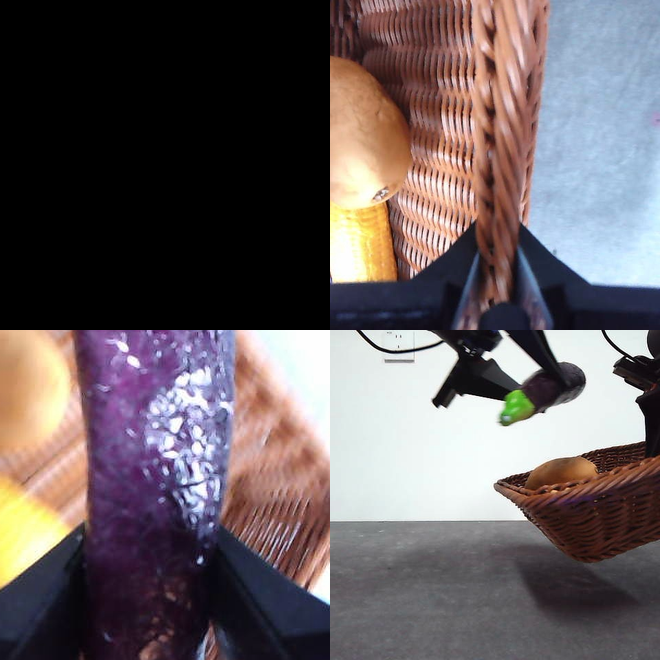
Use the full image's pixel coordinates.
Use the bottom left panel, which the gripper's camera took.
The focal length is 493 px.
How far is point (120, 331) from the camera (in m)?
0.08
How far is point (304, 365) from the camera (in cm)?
53.4
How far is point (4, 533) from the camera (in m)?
0.21
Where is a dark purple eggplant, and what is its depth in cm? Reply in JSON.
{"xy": [156, 383], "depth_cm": 8.4}
